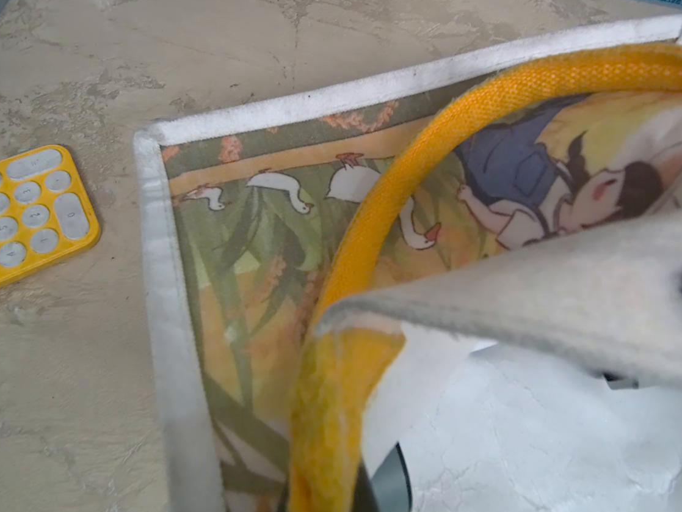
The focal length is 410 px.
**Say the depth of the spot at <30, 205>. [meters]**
roughly 0.272 meters

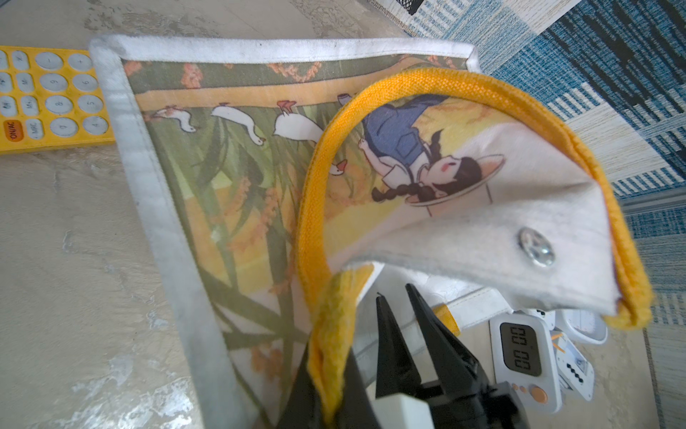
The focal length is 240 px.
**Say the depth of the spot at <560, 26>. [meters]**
roughly 0.402 meters

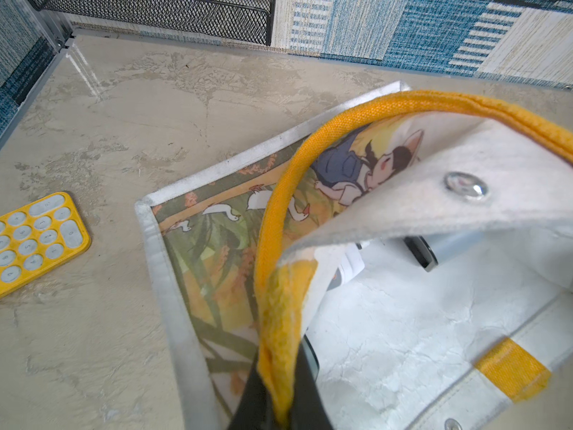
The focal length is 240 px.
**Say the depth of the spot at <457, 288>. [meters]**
roughly 0.251 meters

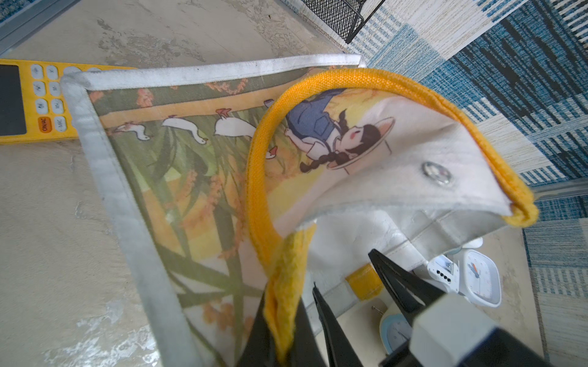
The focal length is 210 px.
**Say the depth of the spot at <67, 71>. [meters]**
roughly 0.231 meters

